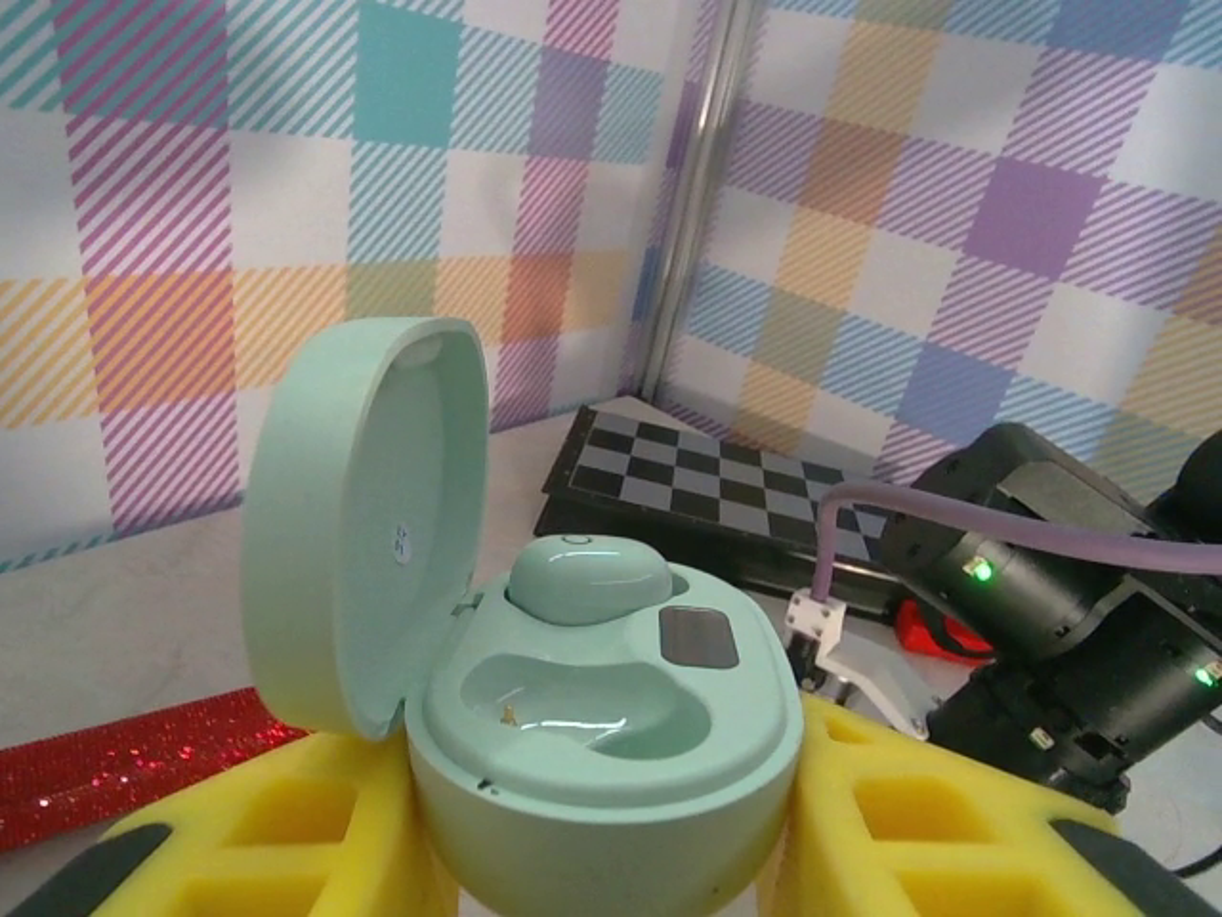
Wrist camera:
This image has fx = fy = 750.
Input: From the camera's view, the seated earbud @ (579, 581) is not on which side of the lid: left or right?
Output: left
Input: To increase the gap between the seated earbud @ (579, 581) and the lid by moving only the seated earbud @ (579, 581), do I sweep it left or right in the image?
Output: right
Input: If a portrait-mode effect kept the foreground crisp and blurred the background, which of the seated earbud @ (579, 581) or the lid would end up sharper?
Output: the lid
